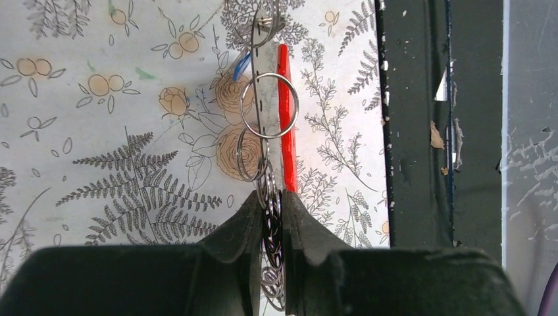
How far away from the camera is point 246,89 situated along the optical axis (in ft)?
0.627

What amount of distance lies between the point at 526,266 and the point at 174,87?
375mm

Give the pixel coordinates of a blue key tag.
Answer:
[245, 64]

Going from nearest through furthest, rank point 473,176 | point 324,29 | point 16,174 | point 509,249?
1. point 16,174
2. point 324,29
3. point 473,176
4. point 509,249

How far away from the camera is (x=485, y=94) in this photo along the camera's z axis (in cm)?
24.7

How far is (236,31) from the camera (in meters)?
0.188

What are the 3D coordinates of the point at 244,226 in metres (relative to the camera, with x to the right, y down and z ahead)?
(-0.012, 0.021, 0.092)

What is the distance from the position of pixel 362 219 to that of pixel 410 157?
66mm

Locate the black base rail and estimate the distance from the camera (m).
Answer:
[414, 131], 0.236 m

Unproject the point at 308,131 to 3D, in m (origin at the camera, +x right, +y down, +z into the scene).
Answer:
(0.021, -0.022, 0.210)

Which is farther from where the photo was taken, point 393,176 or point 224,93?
point 393,176

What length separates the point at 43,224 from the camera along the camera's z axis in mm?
171

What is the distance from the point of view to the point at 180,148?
0.615ft

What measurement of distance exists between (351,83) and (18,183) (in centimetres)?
22.6

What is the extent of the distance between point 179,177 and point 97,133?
5.6 cm

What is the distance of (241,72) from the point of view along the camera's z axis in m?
0.192

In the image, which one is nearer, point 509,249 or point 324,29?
point 324,29

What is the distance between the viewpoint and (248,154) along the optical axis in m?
0.201

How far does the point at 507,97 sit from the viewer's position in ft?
0.835
